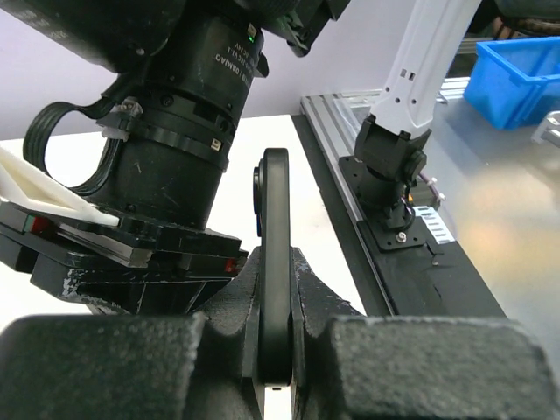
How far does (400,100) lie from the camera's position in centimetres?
38.6

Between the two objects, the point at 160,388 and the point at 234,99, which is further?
the point at 234,99

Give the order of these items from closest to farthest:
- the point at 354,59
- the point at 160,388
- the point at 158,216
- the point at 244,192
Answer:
the point at 160,388 → the point at 158,216 → the point at 244,192 → the point at 354,59

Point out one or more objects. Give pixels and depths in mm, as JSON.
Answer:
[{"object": "phone", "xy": [276, 219], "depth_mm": 96}, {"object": "blue bin", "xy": [515, 79], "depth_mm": 606}]

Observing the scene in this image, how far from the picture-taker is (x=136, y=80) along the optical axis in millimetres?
146

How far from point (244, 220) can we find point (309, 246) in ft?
0.336

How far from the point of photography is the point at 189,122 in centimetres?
14.8

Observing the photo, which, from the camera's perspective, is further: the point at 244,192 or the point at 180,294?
the point at 244,192

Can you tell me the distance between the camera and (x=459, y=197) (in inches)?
21.85

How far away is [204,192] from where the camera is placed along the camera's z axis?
6.25 inches

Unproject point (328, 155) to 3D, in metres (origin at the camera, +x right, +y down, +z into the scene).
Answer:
(0.081, -0.105, 0.599)

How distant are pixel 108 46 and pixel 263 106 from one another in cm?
61.7

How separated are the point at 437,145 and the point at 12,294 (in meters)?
0.695

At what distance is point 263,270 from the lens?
90 mm

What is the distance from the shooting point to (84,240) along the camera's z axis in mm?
119

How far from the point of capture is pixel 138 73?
145 millimetres

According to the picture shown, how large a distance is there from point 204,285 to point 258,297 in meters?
0.094

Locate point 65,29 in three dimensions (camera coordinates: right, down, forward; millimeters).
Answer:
(-76, -65, 118)
